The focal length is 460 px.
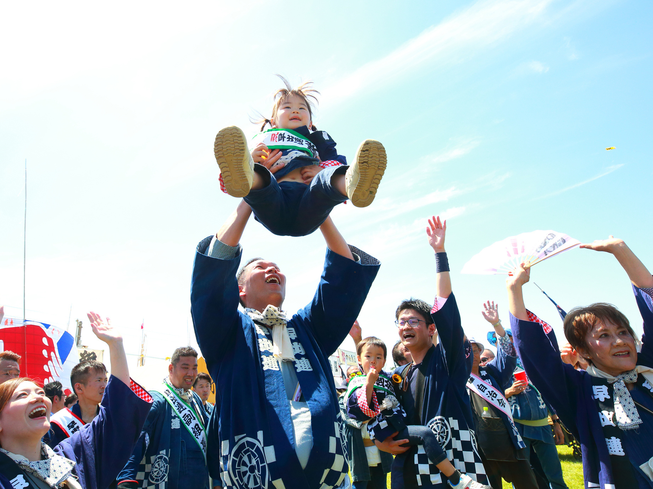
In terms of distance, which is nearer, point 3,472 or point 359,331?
point 3,472

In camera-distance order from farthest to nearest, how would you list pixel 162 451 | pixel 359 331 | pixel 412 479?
pixel 359 331, pixel 162 451, pixel 412 479

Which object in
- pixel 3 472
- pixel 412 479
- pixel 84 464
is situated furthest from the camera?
pixel 412 479

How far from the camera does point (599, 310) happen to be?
2.93 m

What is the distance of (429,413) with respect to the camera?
3.57 m

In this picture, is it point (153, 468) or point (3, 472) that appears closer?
point (3, 472)

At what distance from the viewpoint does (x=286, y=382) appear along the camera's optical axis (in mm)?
2248

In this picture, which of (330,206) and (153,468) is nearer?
(330,206)

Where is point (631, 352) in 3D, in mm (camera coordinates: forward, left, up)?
(2790, -1691, -600)

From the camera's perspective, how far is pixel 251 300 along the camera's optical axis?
110 inches

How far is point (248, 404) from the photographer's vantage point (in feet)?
7.10

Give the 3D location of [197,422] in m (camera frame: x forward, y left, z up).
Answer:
(4.43, 1.26, -1.72)

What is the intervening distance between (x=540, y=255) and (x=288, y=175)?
163 cm

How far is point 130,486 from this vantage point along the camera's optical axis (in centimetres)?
390

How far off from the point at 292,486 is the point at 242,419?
1.18ft

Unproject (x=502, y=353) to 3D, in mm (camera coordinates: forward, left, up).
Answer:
(5163, -1845, -1151)

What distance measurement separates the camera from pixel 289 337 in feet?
8.06

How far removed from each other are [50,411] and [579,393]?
9.65ft

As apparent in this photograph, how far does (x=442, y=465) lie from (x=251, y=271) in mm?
1830

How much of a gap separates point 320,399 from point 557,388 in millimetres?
1477

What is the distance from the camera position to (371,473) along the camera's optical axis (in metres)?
6.03

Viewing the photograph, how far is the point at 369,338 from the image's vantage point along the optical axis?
458 cm

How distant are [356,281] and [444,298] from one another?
998 millimetres
